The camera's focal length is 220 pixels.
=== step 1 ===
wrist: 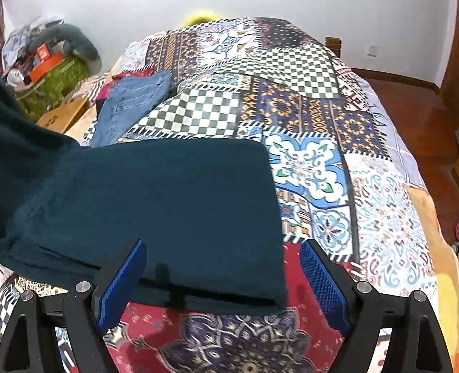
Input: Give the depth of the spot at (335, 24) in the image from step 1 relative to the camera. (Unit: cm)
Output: 109.1
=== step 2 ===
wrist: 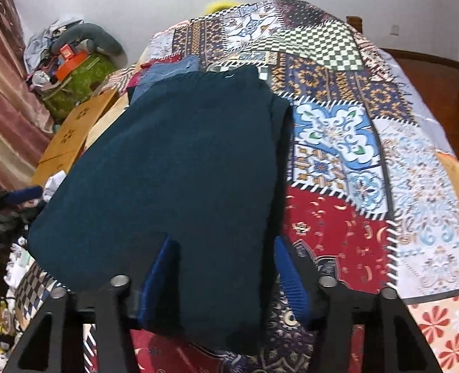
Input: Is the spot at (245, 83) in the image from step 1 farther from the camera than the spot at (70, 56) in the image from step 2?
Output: nope
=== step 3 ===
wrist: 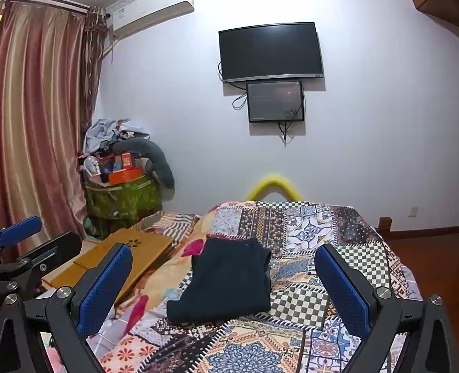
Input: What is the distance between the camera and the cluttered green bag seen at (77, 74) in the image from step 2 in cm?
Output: 111.1
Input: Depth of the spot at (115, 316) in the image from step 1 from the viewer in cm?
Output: 6.5
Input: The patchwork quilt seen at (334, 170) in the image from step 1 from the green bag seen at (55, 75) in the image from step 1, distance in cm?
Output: 170.3
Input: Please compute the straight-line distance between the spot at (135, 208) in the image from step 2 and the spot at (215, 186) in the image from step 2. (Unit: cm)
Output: 5.8
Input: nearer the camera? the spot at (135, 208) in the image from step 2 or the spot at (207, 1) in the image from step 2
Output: spot at (135, 208) in the image from step 2
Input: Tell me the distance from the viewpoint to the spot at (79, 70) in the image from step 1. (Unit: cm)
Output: 123.4
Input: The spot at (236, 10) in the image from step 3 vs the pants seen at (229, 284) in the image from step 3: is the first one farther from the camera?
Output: yep
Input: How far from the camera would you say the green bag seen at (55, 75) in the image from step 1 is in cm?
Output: 100.5
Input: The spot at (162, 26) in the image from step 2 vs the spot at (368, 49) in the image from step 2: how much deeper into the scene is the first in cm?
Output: 87.5
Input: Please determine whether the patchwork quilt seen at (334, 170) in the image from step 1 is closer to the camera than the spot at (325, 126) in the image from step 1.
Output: yep
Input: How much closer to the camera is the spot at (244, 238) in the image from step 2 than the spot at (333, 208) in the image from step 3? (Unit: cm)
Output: 71.7
